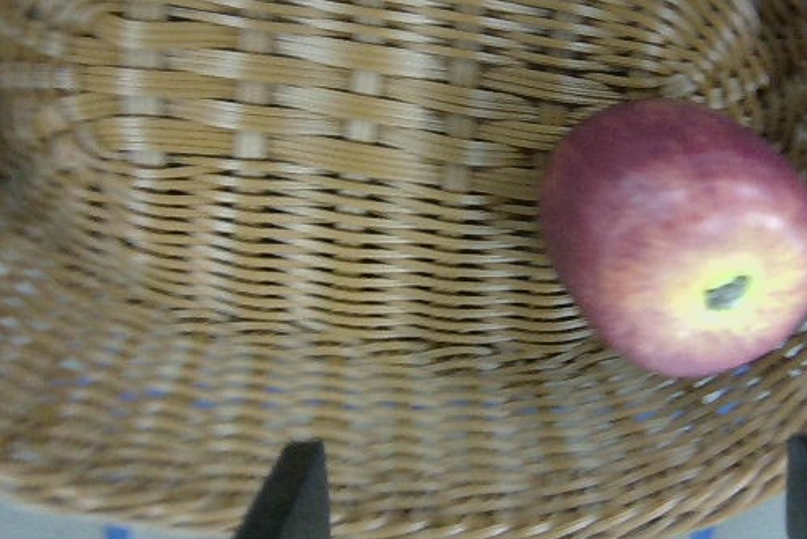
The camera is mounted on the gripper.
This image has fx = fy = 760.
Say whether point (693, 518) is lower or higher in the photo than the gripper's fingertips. lower
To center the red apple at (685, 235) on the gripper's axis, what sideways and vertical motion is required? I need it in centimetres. right by 3.8 cm and up by 3.9 cm
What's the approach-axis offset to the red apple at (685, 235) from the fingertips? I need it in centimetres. 4.5 cm
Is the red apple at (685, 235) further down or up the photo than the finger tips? up
